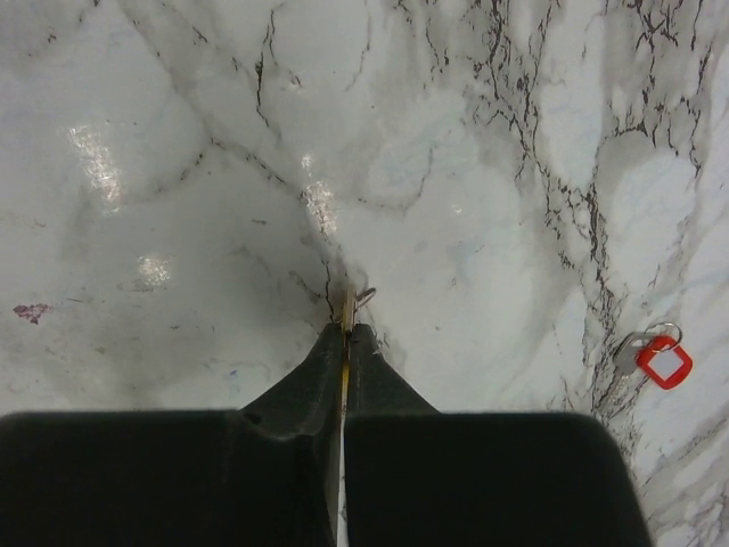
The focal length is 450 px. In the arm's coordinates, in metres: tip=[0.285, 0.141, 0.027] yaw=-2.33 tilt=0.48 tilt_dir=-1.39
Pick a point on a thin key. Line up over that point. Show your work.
Thin key: pixel (347, 309)
Spot straight below the gripper: (338, 311)
Offset right in the picture ~ 0.003 m
Offset up in the picture ~ 0.001 m
Picture right, in the arm's axes = (cos(yaw), sin(yaw)) = (cos(-2.33), sin(-2.33)) = (-0.688, -0.725)
Picture up, in the arm's axes = (-sin(yaw), cos(yaw)) = (0.725, -0.688)
Move = offset right * picture right + offset up * picture up = 0.003 * (-0.688, -0.725) + 0.001 * (0.725, -0.688) = (-0.001, -0.003) m
Goal = tip + move = (0.285, 0.141) + (-0.001, -0.003) = (0.284, 0.138) m
Distance to move = sqrt((-0.001)**2 + (-0.003)**2) = 0.003 m
Already lined up (within 0.02 m)? 0.003 < 0.02, so yes
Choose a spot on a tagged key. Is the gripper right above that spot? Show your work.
Tagged key: pixel (655, 357)
Spot straight below the gripper: (338, 311)
Offset right in the picture ~ 0.165 m
Offset up in the picture ~ -0.060 m
Picture right, in the arm's axes = (cos(yaw), sin(yaw)) = (cos(-2.33), sin(-2.33)) = (-0.688, -0.725)
Picture up, in the arm's axes = (-sin(yaw), cos(yaw)) = (0.725, -0.688)
Move = offset right * picture right + offset up * picture up = 0.165 * (-0.688, -0.725) + (-0.060) * (0.725, -0.688) = (-0.157, -0.078) m
Goal = tip + move = (0.285, 0.141) + (-0.157, -0.078) = (0.128, 0.063) m
Distance to move = sqrt((-0.157)**2 + (-0.078)**2) = 0.175 m
Lined up (within 0.02 m)? 0.175 >= 0.02, so no
